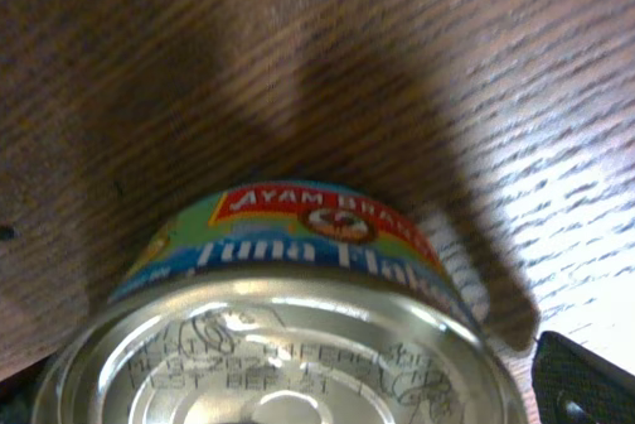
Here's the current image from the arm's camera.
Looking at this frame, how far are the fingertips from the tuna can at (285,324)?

Estimated at 4.3 centimetres.

